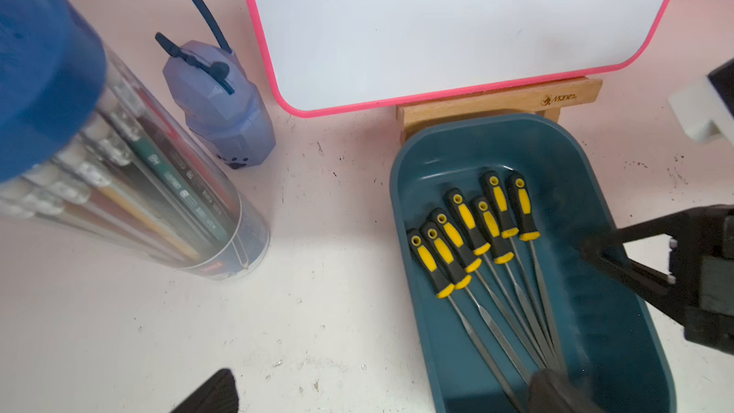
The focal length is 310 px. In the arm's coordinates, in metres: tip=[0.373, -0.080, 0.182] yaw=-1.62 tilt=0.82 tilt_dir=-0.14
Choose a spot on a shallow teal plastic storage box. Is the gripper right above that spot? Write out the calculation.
Shallow teal plastic storage box: at (616, 363)
Where the gripper would land: (362, 352)
Gap right in the image ≈ 0.199 m
Gap up in the image ≈ -0.008 m
Image right, in the arm's axes = (cos(yaw), sin(yaw)) = (cos(-1.62), sin(-1.62)) = (-0.049, -0.999)
Image up, in the arm's axes = (-sin(yaw), cos(yaw)) = (0.999, -0.049)
Move = gap right · image right + gap up · image up = 0.199 · (-0.049, -0.999) + (-0.008) · (0.999, -0.049) = (-0.018, -0.198) m
Goal = tip + move = (0.373, -0.080) + (-0.018, -0.198) = (0.355, -0.278) m
Length of the move = √((-0.018)² + (-0.198)²) = 0.199 m
Lined up (within 0.02 m)? 0.199 ≥ 0.02, so no
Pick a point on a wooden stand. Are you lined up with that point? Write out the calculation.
Wooden stand: at (546, 97)
Where the gripper would land: (362, 352)
Gap right in the image ≈ 0.159 m
Gap up in the image ≈ 0.199 m
Image right, in the arm's axes = (cos(yaw), sin(yaw)) = (cos(-1.62), sin(-1.62)) = (-0.049, -0.999)
Image up, in the arm's axes = (-sin(yaw), cos(yaw)) = (0.999, -0.049)
Move = gap right · image right + gap up · image up = 0.159 · (-0.049, -0.999) + 0.199 · (0.999, -0.049) = (0.191, -0.169) m
Goal = tip + move = (0.373, -0.080) + (0.191, -0.169) = (0.564, -0.249) m
Length of the move = √(0.191² + (-0.169)²) = 0.255 m
Lined up (within 0.02 m)? 0.255 ≥ 0.02, so no
